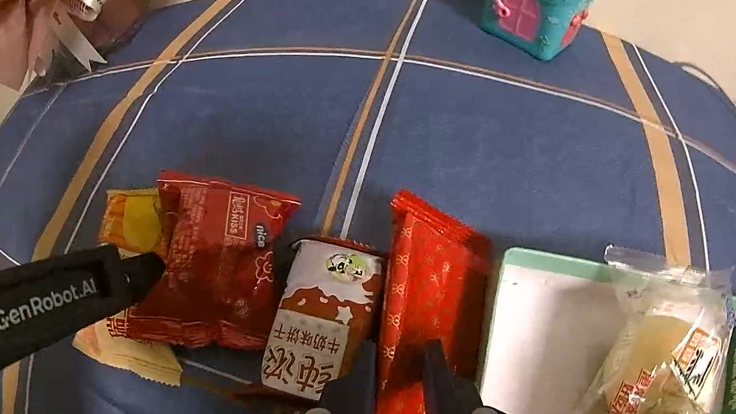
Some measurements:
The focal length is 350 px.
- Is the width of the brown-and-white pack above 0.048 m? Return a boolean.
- False
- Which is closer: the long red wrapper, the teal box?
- That would be the long red wrapper.
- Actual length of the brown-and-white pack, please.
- I'd say 0.065 m.
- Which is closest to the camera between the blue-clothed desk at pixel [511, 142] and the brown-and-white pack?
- That's the brown-and-white pack.
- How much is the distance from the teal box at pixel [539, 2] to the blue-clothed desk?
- Just about 0.127 m.
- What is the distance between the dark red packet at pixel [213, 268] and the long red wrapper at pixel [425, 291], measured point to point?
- Estimated: 0.085 m.
